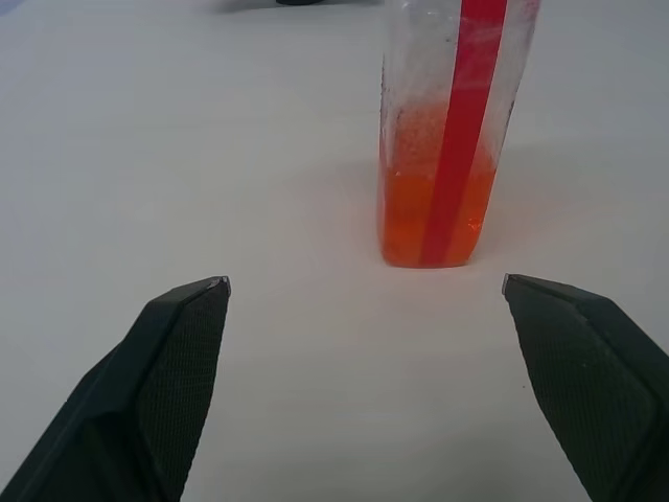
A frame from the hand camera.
Operator: How far from the camera would you say the drink located at (434, 214) is?
Robot: 6.7 inches
Operator: Which has the larger depth value, the surface at (421, 202) or the surface at (566, 423)?
Robot: the surface at (421, 202)
Operator: At what distance from the camera does the surface at (455, 141) appear?
Robot: 6.0 inches
